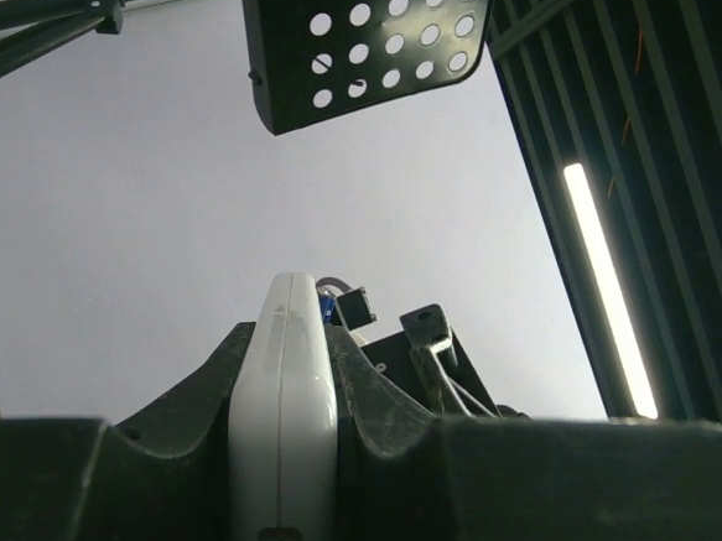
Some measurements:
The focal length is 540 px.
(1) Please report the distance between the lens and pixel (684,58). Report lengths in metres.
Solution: Approximately 2.007 meters.
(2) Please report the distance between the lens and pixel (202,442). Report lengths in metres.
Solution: Approximately 0.069 meters.
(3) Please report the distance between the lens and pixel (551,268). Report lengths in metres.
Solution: Approximately 1.007 meters.
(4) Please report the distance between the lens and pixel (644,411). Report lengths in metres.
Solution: Approximately 2.502 meters.
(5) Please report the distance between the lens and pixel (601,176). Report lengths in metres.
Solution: Approximately 2.448 meters.
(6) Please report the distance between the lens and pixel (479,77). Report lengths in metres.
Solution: Approximately 0.972 meters.
